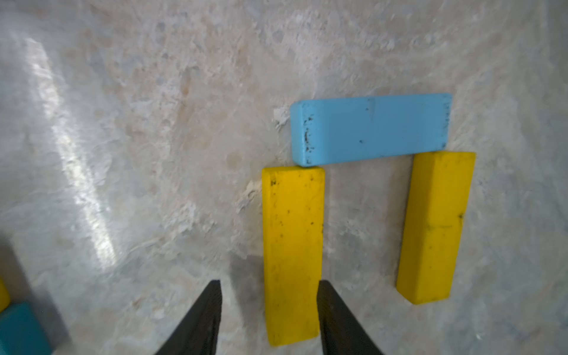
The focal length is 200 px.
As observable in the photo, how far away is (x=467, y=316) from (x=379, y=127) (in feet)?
0.588

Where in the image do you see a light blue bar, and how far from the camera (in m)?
(372,129), 0.099 m

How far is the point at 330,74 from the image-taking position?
10.4 centimetres

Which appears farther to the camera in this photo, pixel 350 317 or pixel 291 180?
pixel 291 180

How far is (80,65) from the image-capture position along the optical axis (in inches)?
3.18

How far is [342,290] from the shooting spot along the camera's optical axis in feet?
0.426

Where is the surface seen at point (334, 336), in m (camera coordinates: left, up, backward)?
(-0.023, -0.054, -0.073)

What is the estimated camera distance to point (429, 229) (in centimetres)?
11.8

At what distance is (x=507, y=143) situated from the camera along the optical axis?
14.0cm

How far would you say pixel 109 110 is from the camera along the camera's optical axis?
0.281 feet

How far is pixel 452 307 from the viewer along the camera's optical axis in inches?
6.20

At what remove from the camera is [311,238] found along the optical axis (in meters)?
0.101

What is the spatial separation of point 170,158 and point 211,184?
0.022m

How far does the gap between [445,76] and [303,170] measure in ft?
0.355

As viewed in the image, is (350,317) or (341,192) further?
(341,192)

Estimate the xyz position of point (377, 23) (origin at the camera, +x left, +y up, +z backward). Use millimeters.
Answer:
(-56, 76, -105)

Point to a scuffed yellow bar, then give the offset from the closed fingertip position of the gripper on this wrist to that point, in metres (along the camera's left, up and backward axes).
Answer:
(292, 239), offset (-0.009, 0.022, -0.004)

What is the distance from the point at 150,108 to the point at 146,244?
61 mm

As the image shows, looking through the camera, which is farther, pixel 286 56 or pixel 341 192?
pixel 341 192
